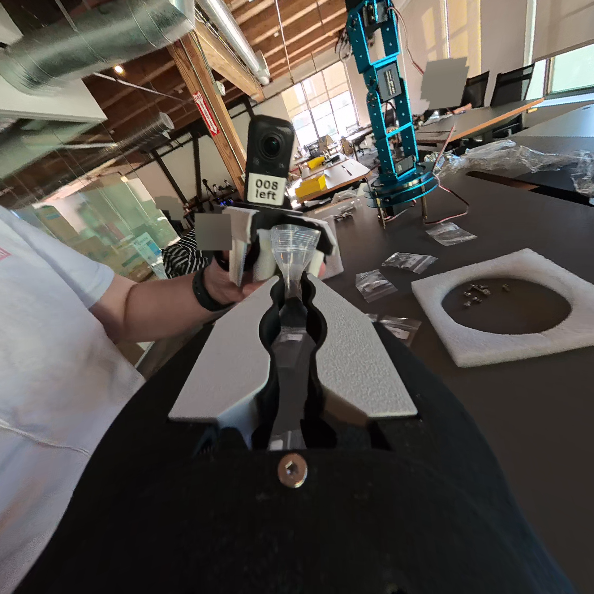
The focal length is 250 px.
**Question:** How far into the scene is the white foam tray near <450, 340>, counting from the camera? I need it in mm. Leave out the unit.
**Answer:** 209

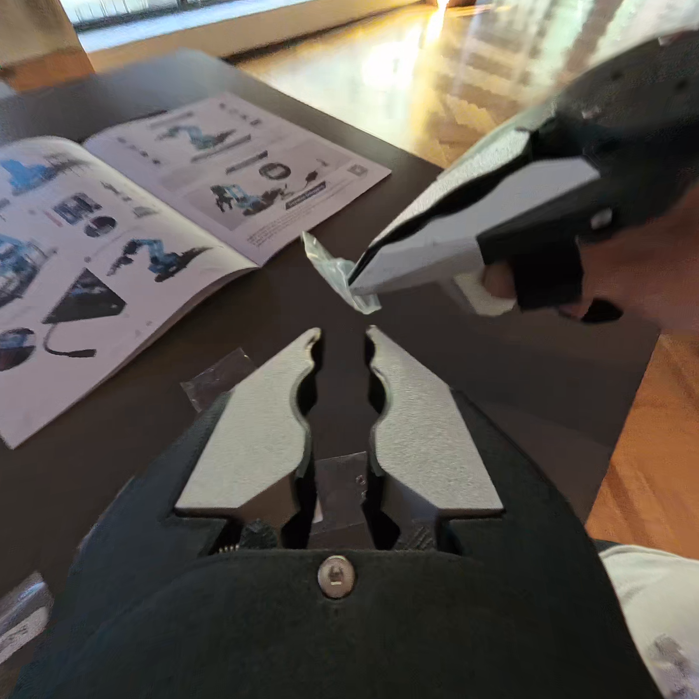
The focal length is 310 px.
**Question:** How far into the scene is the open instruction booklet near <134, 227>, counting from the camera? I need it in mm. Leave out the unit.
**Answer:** 270

